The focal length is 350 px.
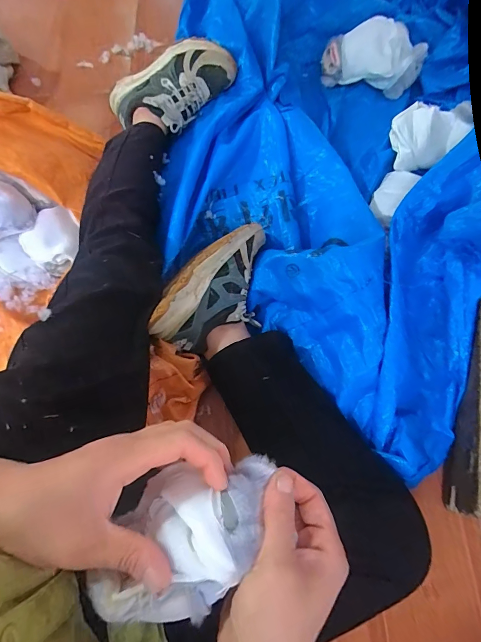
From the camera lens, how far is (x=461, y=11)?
715mm

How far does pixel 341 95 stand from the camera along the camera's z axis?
31.63 inches

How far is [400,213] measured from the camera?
0.571 meters

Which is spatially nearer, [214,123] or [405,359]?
[405,359]

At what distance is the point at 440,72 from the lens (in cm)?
76.0

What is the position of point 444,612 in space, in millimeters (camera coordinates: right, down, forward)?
(281, 402, 482)

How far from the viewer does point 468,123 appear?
614mm

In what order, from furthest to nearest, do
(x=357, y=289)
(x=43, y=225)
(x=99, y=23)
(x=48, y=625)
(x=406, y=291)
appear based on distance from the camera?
(x=99, y=23)
(x=43, y=225)
(x=406, y=291)
(x=357, y=289)
(x=48, y=625)

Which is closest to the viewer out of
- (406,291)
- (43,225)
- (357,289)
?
(357,289)

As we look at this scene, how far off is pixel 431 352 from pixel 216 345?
0.359 m

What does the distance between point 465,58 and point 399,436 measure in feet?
2.563

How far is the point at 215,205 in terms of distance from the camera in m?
0.690

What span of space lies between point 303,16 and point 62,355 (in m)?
0.851

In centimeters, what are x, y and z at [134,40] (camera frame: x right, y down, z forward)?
(-27.8, -73.4, 91.2)

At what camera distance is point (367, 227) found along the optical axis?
1.882 feet

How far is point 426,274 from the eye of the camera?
60.2 cm

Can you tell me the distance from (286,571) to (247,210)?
60.2cm

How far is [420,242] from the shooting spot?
0.590 meters

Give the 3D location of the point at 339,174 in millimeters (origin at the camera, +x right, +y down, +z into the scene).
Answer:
(182, -271, 643)

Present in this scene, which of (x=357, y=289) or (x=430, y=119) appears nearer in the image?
(x=357, y=289)

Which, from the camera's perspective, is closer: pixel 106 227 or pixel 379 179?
pixel 106 227

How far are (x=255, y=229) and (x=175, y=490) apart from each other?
18.08 inches

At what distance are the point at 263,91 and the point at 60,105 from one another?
0.541m
